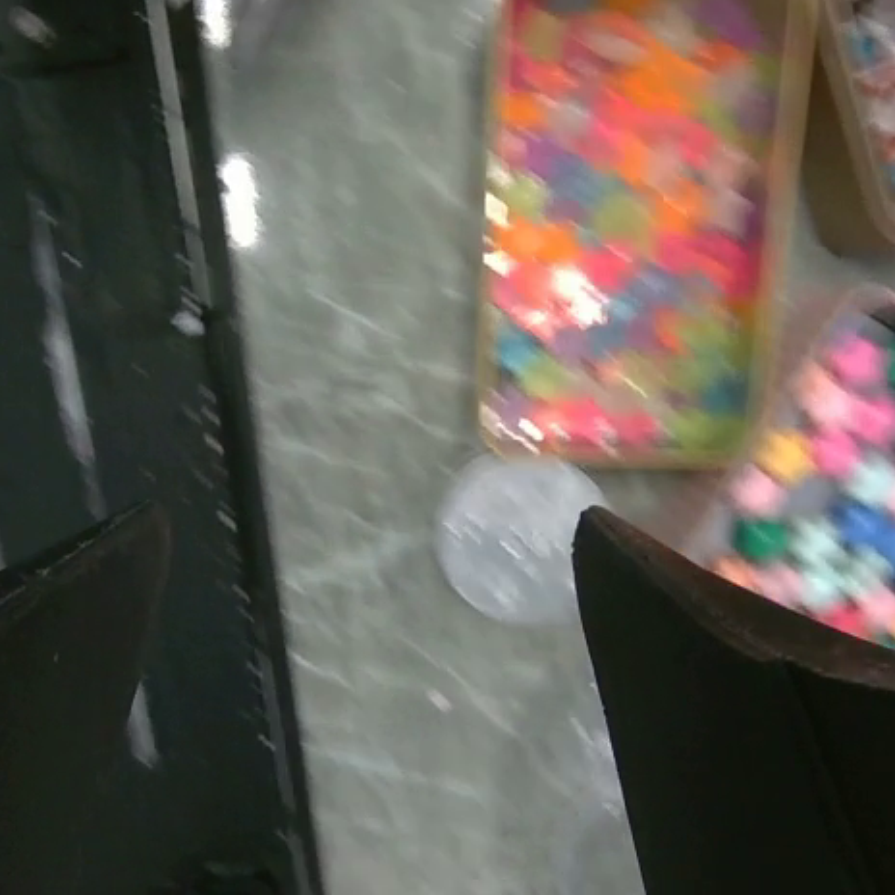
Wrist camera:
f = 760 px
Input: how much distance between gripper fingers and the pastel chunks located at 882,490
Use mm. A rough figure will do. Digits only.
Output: 305
